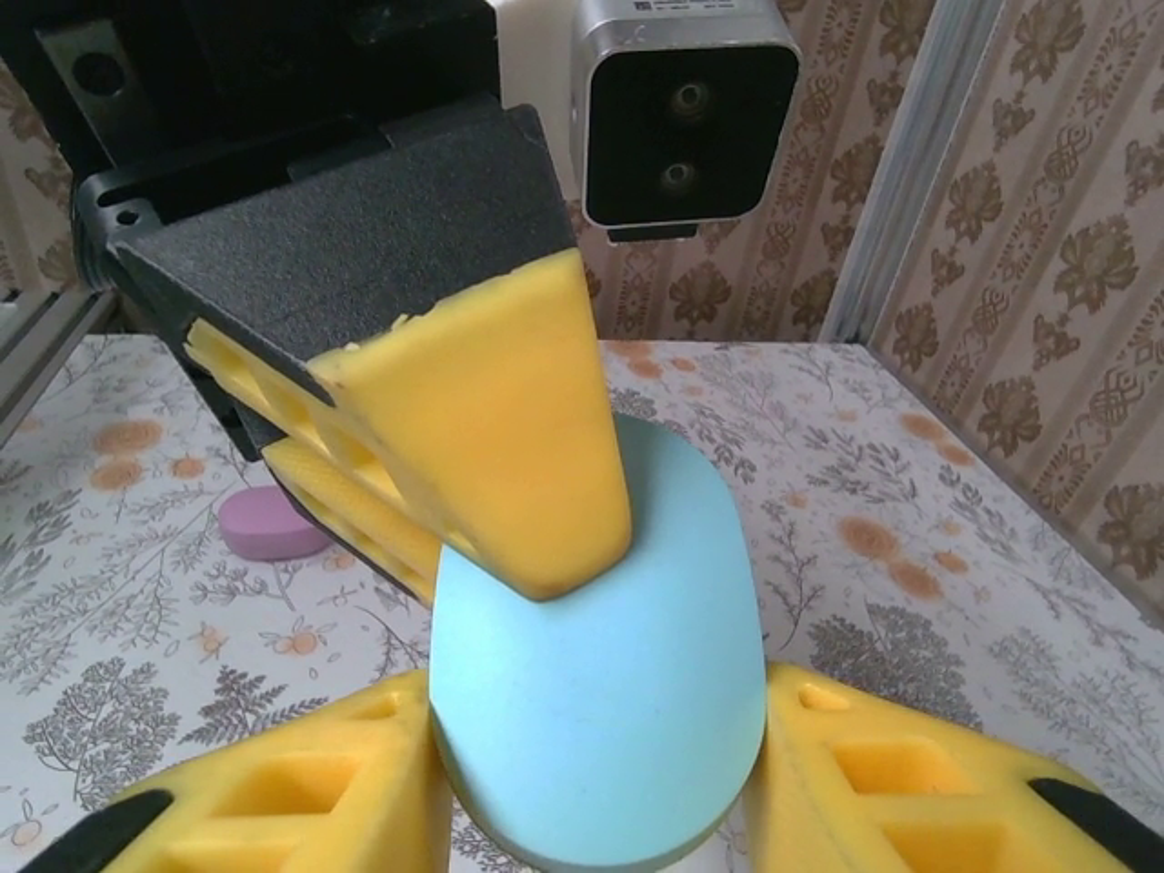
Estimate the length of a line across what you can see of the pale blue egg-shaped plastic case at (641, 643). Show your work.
Physical span ≈ 3.9 cm
Endpoints: (431, 643), (761, 643)
Apparent span = 761 - 431 = 330 px
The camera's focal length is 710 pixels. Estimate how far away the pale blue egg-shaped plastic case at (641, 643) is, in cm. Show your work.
Distance = focal length × physical span / apparent span = 710 × 3.9 / 330 = 8.4 cm
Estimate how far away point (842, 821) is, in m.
0.057
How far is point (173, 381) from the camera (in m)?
0.523
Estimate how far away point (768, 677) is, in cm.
8.5
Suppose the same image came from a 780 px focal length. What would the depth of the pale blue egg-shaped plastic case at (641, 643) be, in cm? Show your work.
Distance = focal length × physical span / apparent span = 780 × 3.9 / 330 = 9.2 cm
